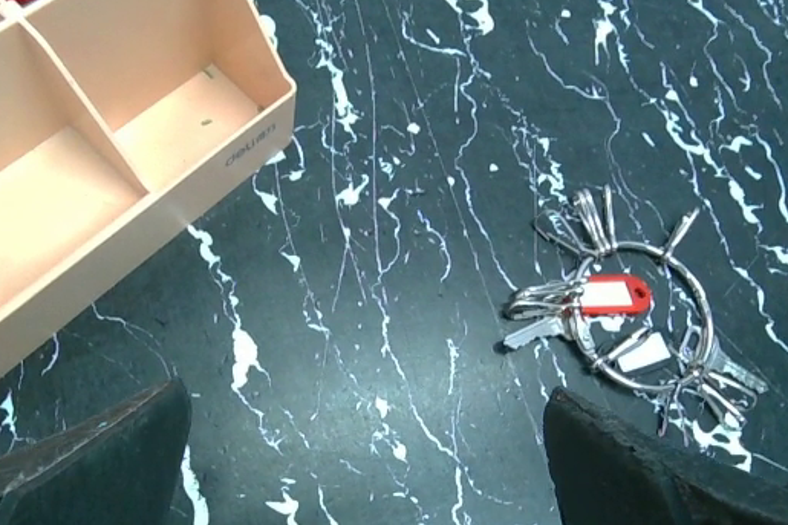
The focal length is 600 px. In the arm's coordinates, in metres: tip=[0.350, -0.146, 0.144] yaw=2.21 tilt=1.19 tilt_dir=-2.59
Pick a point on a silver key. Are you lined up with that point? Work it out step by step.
Silver key: at (553, 325)
Where the gripper would land if it went straight down: (312, 448)
Error right in the picture ≈ 0.121 m
Error up in the picture ≈ 0.064 m
Picture right, in the arm's axes = (cos(yaw), sin(yaw)) = (cos(2.21), sin(2.21)) = (-0.597, 0.803)
Picture up, in the arm's axes = (-sin(yaw), cos(yaw)) = (-0.803, -0.597)
Move = error right × picture right + error up × picture up = 0.121 × (-0.597, 0.803) + 0.064 × (-0.803, -0.597) = (-0.124, 0.059) m
New position = tip + move = (0.350, -0.146) + (-0.124, 0.059) = (0.226, -0.087) m
Length of the move = √((-0.124)² + 0.059²) = 0.137 m
Lined up (within 0.02 m)? 0.137 ≥ 0.02, so no
